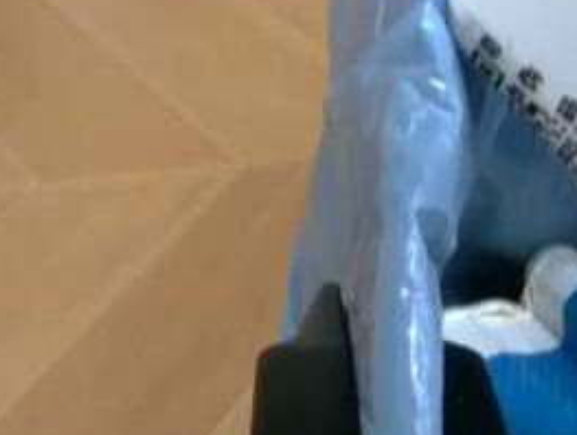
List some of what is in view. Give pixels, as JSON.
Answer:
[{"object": "blue bag liner", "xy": [393, 236]}]

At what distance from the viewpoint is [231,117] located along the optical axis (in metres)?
0.725

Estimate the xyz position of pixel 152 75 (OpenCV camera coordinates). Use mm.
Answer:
(-143, -109, 767)

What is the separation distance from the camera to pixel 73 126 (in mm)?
737

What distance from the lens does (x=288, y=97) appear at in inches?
28.91

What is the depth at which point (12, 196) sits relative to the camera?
2.267 ft

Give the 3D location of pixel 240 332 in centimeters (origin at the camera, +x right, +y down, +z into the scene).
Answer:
(-4.0, 7.2, 58.6)

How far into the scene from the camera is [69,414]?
1.836ft

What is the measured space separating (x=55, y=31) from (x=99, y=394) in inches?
14.85

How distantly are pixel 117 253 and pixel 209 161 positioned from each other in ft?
0.372

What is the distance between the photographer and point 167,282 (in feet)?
2.041

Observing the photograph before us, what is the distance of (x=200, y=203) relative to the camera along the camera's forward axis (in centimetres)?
66.8

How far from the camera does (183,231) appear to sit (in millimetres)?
652
